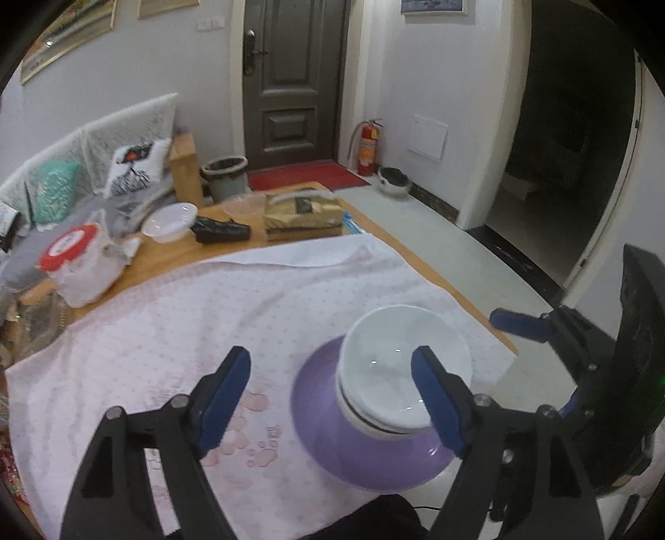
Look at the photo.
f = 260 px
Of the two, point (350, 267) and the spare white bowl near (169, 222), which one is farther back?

The spare white bowl near (169, 222) is farther.

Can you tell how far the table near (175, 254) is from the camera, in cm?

I'd say 47 cm.

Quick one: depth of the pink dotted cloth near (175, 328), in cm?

I'd estimate 34 cm.

